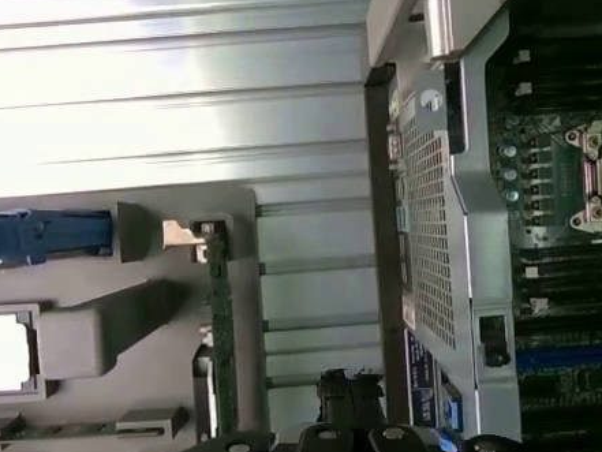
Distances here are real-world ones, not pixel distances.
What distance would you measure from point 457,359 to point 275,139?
0.202 metres

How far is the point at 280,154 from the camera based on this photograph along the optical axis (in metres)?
0.368

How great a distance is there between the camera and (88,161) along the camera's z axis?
1.226ft

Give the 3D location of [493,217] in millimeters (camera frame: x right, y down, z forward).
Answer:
(73, -3, 200)

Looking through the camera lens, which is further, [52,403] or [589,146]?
[52,403]

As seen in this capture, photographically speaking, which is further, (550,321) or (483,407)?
(550,321)

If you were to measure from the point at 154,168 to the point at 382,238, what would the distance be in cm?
16.2

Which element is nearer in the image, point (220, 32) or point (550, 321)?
point (550, 321)

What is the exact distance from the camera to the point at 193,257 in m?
0.322

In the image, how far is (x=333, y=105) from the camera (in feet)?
1.200

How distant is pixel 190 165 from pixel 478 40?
0.217 metres

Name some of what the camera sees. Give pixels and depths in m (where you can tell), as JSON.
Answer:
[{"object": "tray", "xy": [187, 354]}, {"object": "gpu", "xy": [216, 328], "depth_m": 0.292}]

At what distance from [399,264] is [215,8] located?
212 millimetres

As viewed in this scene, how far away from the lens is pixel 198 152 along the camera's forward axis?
0.370 m

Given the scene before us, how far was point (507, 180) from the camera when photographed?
34.6 centimetres

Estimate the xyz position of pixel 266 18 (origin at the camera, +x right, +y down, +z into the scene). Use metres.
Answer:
(-0.023, -0.140, 0.367)

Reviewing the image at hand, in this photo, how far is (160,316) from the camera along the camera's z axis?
0.344m

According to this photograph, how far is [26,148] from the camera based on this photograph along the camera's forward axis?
375 mm
